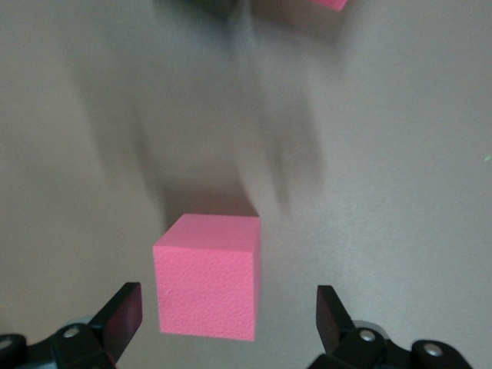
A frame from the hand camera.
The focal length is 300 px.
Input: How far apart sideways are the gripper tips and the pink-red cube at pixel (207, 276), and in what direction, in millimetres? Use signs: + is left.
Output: 13
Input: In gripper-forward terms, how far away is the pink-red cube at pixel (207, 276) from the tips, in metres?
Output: 0.008
